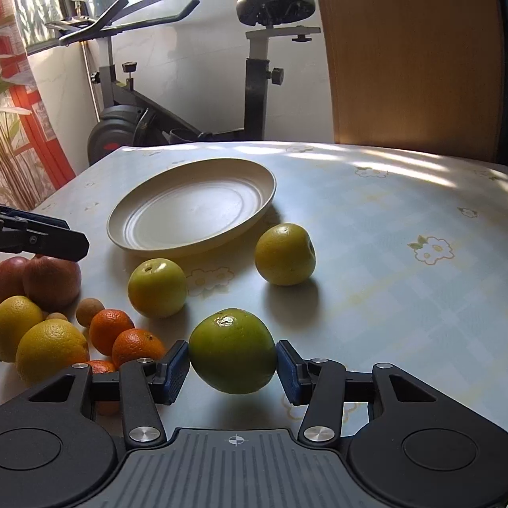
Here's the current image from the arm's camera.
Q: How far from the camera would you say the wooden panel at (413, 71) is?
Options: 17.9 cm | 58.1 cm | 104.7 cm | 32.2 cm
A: 32.2 cm
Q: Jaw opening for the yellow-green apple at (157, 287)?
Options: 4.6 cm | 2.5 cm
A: 4.6 cm
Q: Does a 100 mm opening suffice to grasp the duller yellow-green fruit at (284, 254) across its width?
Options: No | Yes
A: Yes
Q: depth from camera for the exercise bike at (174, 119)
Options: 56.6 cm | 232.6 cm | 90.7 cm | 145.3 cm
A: 90.7 cm
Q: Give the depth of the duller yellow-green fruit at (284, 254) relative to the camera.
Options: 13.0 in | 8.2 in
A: 8.2 in
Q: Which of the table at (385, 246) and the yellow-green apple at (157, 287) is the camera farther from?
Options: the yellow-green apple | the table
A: the table
